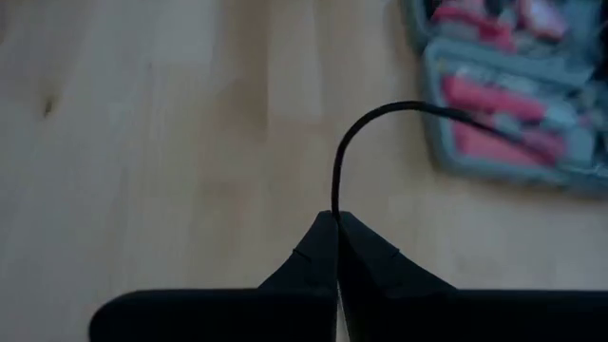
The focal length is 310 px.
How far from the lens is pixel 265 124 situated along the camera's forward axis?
223mm

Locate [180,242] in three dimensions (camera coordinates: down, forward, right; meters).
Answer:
(0.040, 0.175, -0.071)

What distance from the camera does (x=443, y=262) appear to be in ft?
0.689

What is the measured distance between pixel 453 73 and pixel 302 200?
0.176 m

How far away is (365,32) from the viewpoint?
29.6 centimetres

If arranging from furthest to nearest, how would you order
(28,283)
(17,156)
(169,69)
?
1. (169,69)
2. (17,156)
3. (28,283)

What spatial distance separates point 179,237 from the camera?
6.90 inches

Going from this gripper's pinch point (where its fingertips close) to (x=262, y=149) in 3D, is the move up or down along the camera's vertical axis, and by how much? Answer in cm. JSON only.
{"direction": "up", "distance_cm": 3.4}

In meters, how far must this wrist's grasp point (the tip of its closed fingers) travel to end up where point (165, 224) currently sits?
0.114

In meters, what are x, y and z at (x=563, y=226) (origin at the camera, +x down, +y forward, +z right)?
(0.045, 0.252, 0.212)

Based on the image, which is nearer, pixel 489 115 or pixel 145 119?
pixel 145 119

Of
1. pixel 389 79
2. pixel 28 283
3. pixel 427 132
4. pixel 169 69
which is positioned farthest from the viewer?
pixel 389 79

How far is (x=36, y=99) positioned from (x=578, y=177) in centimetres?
39.5

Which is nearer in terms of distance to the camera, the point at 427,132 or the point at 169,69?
the point at 169,69

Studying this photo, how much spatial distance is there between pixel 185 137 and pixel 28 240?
3.83 inches

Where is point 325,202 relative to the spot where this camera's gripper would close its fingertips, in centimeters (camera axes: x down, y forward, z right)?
(0.2, 9.9, 0.2)

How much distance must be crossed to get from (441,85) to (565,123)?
130 mm

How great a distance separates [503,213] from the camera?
242 mm

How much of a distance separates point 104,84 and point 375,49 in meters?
0.225

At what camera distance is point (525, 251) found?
0.761 ft

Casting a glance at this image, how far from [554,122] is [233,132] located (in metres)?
0.284

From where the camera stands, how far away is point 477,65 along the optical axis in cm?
28.4

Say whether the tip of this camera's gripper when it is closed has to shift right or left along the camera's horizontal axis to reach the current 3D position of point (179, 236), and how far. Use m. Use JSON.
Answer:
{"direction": "left", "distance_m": 0.083}

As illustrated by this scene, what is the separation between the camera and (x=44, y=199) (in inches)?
6.56

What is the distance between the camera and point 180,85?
0.219 m

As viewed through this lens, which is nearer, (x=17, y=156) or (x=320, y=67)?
(x=17, y=156)

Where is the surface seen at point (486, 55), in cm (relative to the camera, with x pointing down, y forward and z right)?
(-10.9, 28.7, 16.9)
